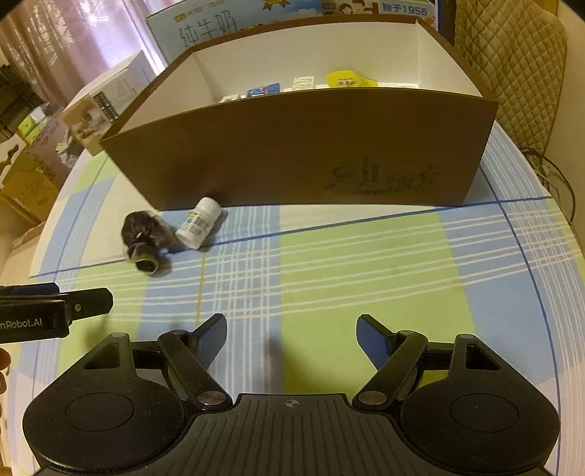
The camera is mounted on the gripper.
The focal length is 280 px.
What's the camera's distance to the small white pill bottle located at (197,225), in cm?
26.3cm
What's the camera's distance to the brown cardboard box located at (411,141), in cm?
18.2cm
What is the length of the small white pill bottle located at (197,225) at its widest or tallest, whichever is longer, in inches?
2.2in
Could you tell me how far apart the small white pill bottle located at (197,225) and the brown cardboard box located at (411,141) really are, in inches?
8.3in
